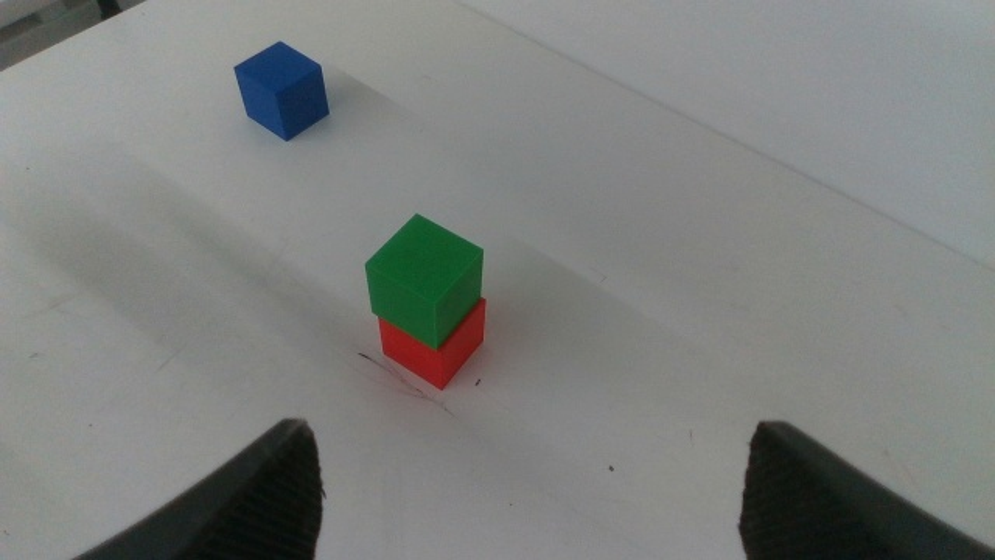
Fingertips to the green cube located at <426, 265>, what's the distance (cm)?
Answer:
Around 29.7 cm
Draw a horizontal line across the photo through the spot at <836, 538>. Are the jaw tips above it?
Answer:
Yes
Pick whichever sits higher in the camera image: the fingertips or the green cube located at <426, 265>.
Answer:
The green cube located at <426, 265>
